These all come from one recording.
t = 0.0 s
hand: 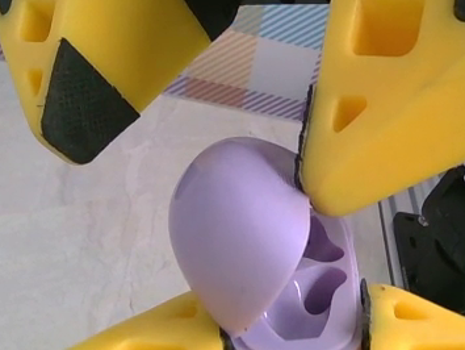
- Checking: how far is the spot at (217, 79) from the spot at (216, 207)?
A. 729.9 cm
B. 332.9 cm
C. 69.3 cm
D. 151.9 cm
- C
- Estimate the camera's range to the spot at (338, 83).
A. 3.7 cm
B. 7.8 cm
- B
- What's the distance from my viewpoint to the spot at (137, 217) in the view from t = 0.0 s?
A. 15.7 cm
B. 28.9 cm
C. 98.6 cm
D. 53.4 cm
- D
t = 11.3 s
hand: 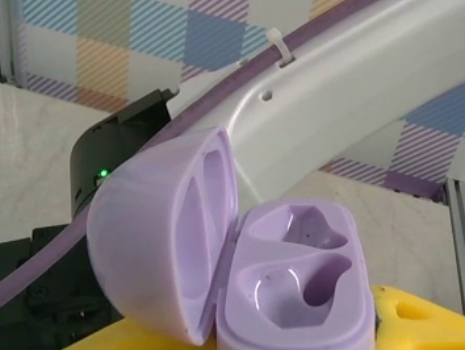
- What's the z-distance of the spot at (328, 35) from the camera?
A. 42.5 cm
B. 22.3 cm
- B
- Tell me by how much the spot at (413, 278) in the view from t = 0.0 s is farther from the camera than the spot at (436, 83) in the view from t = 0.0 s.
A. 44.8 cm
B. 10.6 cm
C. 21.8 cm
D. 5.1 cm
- A
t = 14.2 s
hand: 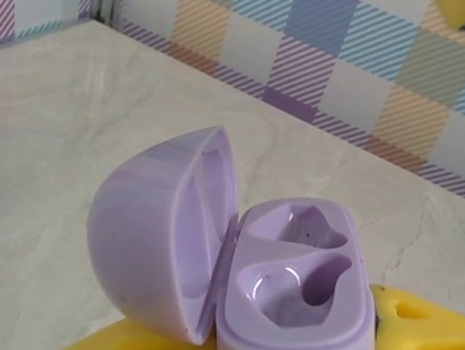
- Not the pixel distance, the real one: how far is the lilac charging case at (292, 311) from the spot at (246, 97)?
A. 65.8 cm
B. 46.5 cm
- A
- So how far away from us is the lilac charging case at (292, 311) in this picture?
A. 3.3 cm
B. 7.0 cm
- B
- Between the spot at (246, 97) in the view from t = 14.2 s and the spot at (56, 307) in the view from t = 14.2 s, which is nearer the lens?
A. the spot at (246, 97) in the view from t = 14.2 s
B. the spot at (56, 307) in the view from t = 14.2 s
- B
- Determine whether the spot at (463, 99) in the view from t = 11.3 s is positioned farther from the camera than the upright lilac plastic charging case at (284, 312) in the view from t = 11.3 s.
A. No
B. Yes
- B
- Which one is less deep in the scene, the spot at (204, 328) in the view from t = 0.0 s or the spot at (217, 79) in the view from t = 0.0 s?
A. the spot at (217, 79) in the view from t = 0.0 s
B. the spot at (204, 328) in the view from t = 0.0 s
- B
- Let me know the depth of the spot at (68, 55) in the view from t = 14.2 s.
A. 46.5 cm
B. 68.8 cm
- B
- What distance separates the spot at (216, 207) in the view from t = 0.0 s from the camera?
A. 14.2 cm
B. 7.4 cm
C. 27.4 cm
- B
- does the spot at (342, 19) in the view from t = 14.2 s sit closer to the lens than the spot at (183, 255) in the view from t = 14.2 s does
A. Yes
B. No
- B
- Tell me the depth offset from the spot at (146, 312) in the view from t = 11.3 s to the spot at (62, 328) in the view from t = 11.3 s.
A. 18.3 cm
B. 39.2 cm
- A
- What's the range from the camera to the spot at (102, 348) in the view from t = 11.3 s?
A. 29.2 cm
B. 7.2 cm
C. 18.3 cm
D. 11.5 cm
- B
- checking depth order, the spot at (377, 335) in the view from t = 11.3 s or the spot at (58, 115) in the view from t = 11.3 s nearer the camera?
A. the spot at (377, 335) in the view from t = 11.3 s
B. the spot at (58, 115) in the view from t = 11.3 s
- A
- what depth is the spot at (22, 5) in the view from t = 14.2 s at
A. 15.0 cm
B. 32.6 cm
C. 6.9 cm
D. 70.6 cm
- D
